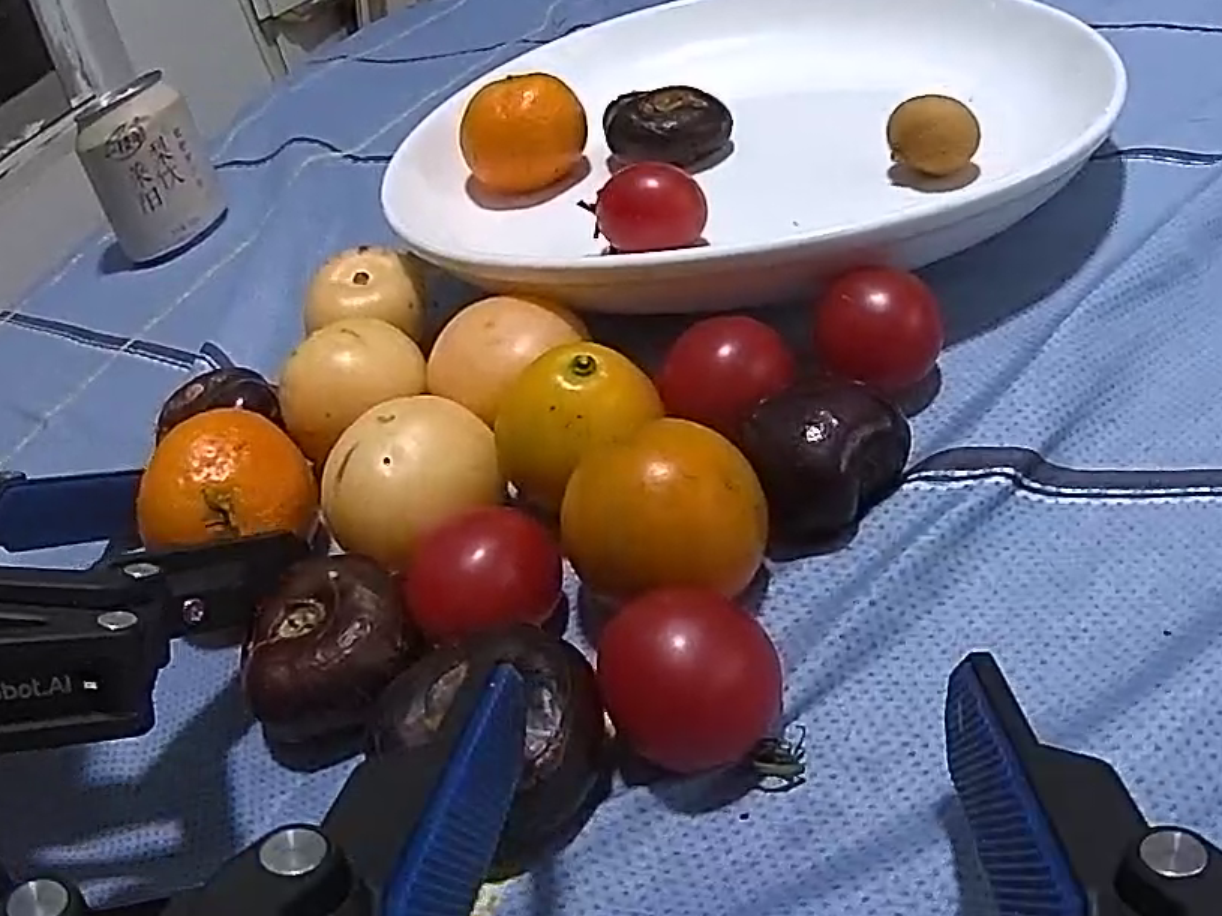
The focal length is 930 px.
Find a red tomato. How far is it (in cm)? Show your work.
Location: (690, 679)
Edge pixels: (659, 589), (722, 769)
Span in pixels = sqrt((722 - 659)^2 + (769 - 589)^2) = 191 px
True span: about 3.1 cm
Distance from the camera = focal length * true span / span in pixels = 930 * 3.1 / 191 = 15.1 cm
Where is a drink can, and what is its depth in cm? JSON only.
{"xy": [150, 170], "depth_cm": 38.0}
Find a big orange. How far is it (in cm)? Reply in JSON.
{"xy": [225, 477], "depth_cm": 18.1}
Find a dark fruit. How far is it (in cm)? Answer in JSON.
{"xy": [555, 739], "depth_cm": 13.7}
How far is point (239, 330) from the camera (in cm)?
30.5
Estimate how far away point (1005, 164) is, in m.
0.281
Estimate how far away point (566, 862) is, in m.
0.137
